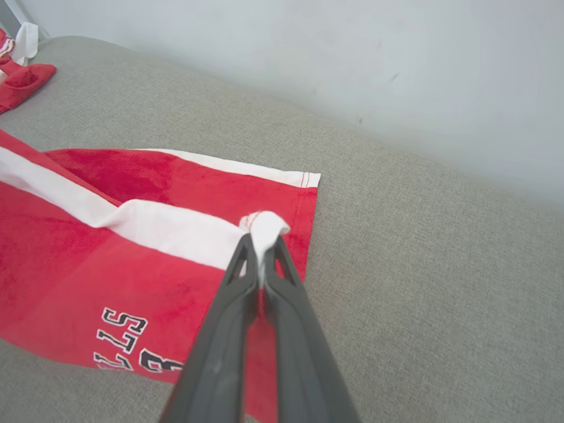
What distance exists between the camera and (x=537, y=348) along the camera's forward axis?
0.216 metres

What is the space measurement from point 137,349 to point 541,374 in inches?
10.84

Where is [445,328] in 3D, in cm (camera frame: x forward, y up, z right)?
(22.0, -8.8, 12.4)

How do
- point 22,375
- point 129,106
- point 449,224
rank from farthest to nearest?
point 129,106 → point 449,224 → point 22,375

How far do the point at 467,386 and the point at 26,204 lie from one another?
0.323 meters

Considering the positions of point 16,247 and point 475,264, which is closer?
point 16,247

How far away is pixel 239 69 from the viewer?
1.695 ft

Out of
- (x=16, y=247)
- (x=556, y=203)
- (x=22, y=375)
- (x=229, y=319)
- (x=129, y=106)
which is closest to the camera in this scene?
(x=229, y=319)

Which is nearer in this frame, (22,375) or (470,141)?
(22,375)

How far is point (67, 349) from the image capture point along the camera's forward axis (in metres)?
0.157

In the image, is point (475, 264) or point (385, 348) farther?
point (475, 264)

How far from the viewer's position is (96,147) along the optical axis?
307 mm

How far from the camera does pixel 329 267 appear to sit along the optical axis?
9.49 inches

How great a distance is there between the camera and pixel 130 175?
0.269 m

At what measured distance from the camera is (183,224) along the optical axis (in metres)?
0.161

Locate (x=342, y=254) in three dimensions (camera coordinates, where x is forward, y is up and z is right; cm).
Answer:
(24.8, -3.6, 5.2)

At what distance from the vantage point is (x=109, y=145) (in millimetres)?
308

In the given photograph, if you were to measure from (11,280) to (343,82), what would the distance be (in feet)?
1.459

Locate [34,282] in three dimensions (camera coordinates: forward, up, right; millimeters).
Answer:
(167, -44, -153)

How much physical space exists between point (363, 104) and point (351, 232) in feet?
0.883

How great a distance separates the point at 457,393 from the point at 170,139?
342 millimetres

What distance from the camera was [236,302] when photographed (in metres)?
0.072

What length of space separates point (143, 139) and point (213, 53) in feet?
0.979
